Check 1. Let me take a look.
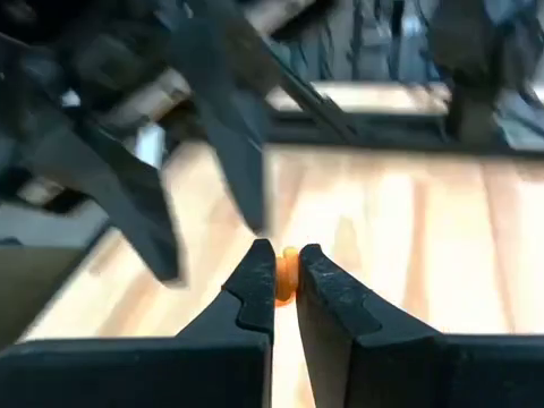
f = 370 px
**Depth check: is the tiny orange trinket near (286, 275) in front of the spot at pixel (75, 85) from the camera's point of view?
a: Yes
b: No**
a: Yes

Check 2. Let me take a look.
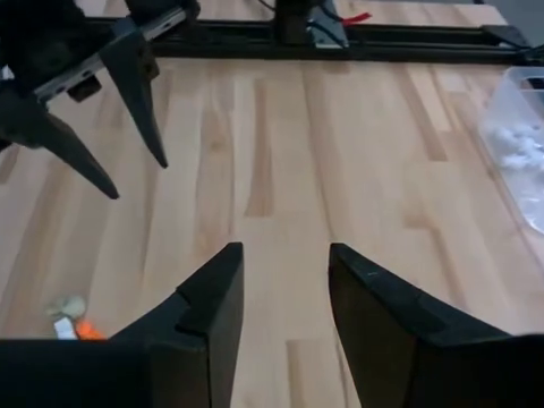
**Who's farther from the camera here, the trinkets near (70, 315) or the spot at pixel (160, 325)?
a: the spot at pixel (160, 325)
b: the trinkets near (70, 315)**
b: the trinkets near (70, 315)

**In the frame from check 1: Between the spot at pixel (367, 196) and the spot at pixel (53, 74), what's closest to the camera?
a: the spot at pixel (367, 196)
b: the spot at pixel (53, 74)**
b: the spot at pixel (53, 74)

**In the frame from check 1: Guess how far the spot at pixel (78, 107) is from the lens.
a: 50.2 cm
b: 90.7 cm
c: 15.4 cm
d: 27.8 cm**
c: 15.4 cm

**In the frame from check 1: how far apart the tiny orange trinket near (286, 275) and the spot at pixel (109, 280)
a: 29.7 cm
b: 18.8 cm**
a: 29.7 cm

